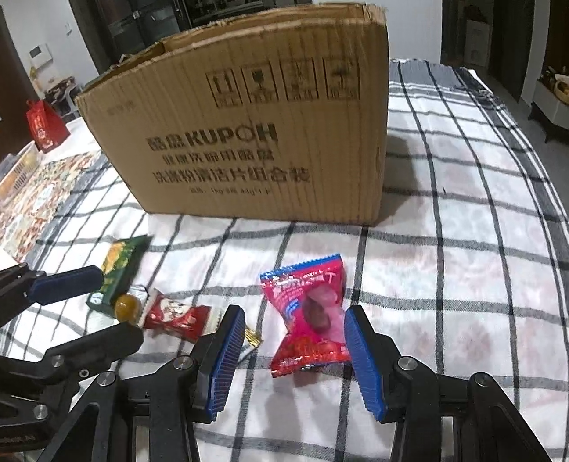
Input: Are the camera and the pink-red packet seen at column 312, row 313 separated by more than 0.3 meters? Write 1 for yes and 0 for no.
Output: 0
